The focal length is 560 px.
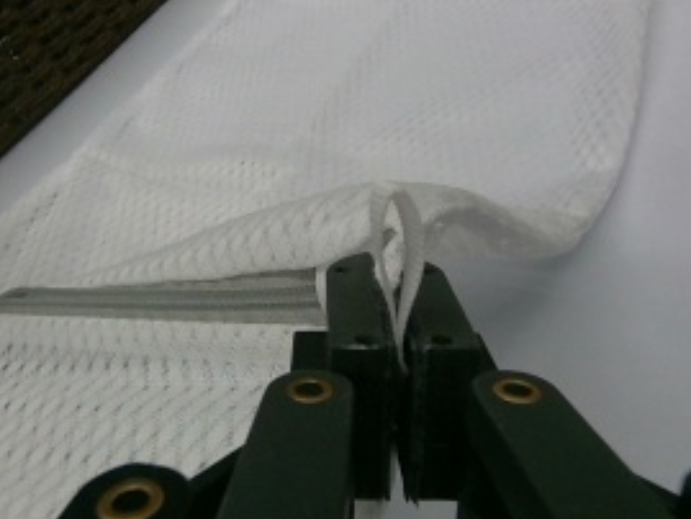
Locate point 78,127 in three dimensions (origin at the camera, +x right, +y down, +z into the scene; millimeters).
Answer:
(-167, -82, 343)

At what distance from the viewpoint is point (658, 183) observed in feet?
0.72

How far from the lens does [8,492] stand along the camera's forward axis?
16.1cm

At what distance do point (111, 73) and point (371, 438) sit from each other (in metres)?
0.37

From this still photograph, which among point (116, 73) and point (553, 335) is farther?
point (116, 73)

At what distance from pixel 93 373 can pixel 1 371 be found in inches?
1.38

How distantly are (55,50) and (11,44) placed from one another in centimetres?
3.0

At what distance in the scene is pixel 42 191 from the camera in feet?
1.00

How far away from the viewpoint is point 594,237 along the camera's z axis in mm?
208

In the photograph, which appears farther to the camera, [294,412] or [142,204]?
[142,204]

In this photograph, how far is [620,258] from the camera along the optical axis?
201 mm

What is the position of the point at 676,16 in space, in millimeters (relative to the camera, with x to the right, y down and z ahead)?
(166, -122, 284)

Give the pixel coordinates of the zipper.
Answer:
(147, 301)

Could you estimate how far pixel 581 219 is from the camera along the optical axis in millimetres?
213

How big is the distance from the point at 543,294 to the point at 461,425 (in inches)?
5.08

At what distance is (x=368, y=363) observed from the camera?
80mm

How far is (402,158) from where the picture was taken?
0.26 m

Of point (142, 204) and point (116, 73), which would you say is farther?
point (116, 73)
